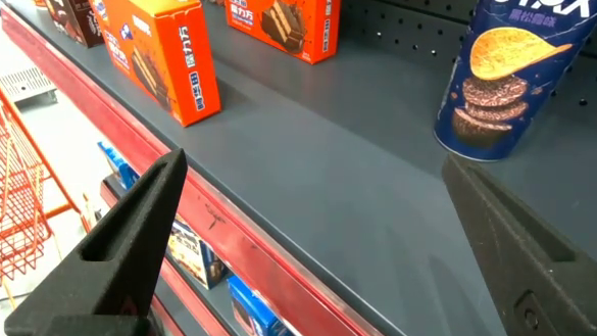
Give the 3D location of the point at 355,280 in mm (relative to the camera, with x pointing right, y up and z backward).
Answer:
(37, -73, -216)

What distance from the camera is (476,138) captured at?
273 millimetres

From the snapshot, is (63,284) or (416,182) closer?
(63,284)

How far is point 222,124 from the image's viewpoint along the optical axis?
33.1cm

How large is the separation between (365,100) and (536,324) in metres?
0.298

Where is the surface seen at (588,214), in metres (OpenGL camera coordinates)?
(0.223, -0.036, -0.258)

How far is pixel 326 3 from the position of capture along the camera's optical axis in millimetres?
372

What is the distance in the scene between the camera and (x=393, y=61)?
1.343ft

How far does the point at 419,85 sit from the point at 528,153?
0.416 ft

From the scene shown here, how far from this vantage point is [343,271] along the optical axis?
8.70 inches

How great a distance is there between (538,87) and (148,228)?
0.852 feet

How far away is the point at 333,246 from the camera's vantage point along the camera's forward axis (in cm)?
23.5

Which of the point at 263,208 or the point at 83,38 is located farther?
the point at 83,38

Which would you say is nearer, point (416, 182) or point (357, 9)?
point (416, 182)

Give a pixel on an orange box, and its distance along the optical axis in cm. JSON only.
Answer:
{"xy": [157, 49], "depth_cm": 28.7}

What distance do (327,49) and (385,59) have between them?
0.073 metres

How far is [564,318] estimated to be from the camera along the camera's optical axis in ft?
0.231

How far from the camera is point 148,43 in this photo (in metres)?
0.297
